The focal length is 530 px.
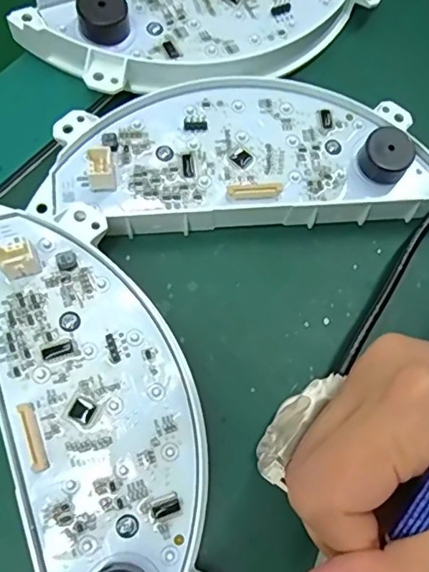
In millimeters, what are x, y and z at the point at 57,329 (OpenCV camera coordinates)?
(-55, 16, 191)

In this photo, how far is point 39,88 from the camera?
24.8 centimetres

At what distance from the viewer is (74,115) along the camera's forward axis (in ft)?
0.763

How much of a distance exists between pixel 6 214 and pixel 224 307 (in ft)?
0.291

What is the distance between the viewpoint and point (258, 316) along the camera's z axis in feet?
0.717

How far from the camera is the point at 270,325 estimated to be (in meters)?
0.218

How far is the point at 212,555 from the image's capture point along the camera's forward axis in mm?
185

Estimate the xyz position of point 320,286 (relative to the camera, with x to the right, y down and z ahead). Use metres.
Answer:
(0.045, 0.000, 0.224)

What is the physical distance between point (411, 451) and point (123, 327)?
0.106 meters

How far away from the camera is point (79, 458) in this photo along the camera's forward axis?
17.8cm

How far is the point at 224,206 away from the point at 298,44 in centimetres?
9.3

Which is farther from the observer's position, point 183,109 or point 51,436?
point 183,109

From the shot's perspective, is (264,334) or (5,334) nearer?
(5,334)

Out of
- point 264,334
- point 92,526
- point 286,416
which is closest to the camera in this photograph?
point 92,526

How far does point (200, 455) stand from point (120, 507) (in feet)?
0.102

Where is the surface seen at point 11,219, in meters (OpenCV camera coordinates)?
(-0.074, -0.024, 0.202)

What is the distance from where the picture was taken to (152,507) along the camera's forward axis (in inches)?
6.88

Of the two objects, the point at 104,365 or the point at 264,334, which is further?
the point at 264,334

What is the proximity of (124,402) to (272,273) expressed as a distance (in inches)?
3.23

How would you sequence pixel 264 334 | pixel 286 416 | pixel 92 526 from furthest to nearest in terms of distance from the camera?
pixel 264 334
pixel 286 416
pixel 92 526

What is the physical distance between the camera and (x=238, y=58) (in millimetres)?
245

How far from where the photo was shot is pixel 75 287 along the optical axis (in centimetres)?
19.6

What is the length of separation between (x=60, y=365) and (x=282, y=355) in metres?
0.085
